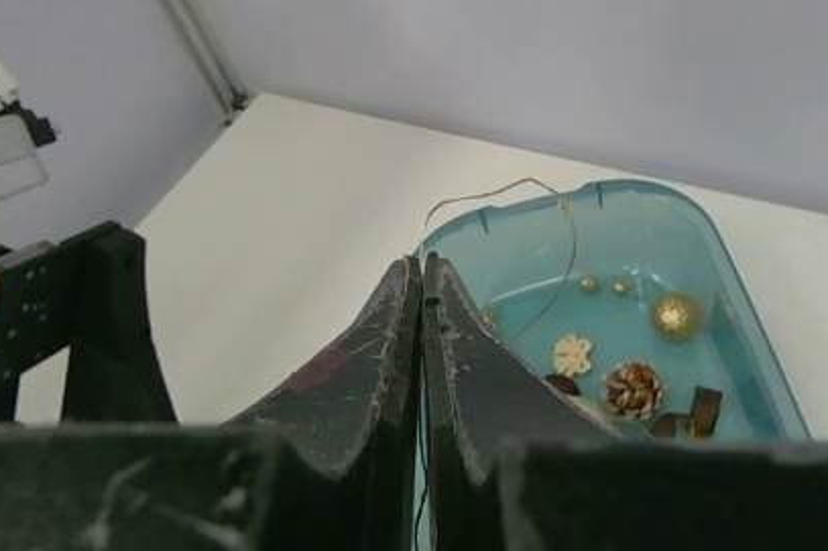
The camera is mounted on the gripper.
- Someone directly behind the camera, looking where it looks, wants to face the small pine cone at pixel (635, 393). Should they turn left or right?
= right
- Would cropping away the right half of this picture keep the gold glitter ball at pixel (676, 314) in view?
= no
